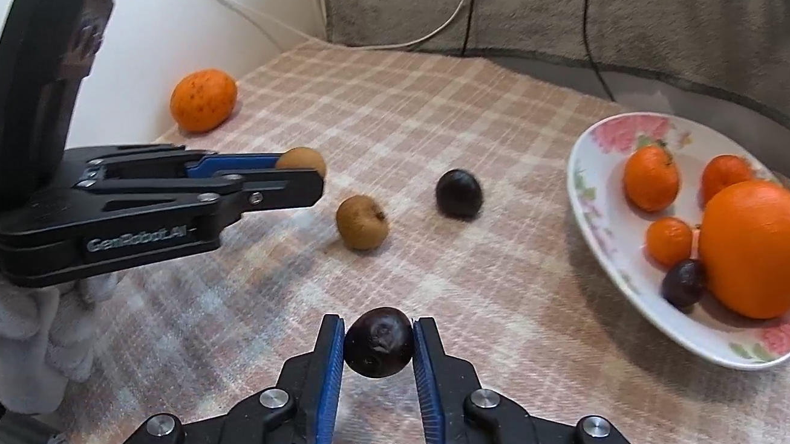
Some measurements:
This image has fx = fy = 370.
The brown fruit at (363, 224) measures 0.025 m across.
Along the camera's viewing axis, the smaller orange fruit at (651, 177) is 0.159 m out.
